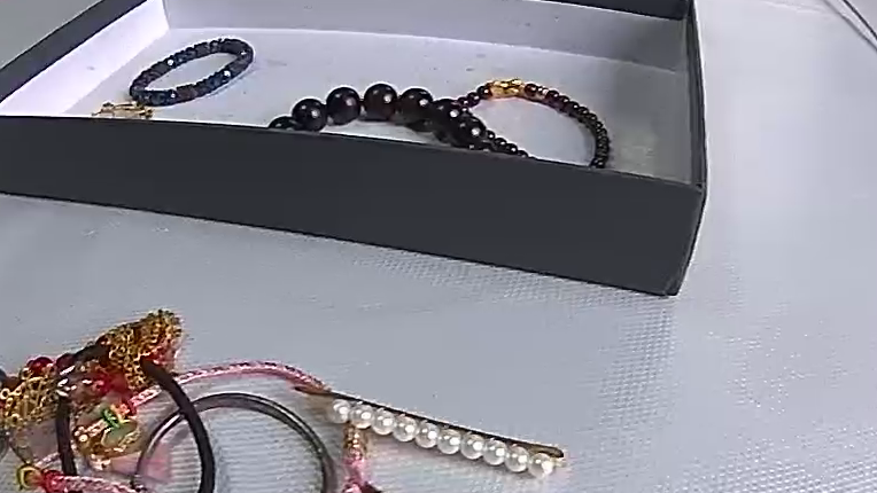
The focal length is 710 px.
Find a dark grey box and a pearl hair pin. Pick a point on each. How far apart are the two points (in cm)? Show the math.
Dark grey box: pixel (356, 23), depth ≈ 33.9 cm
Pearl hair pin: pixel (528, 459), depth ≈ 16.5 cm
Gap in the image plane ≈ 20.1 cm
Depth gap = 33.9 - 16.5 = 17.4 cm
Total distance = √(gap in the image plane² + depth gap²) = √(20.1² + 17.4²) = 26.6 cm
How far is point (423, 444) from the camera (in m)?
0.17
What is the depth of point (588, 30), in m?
0.31
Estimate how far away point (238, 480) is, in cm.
16.6
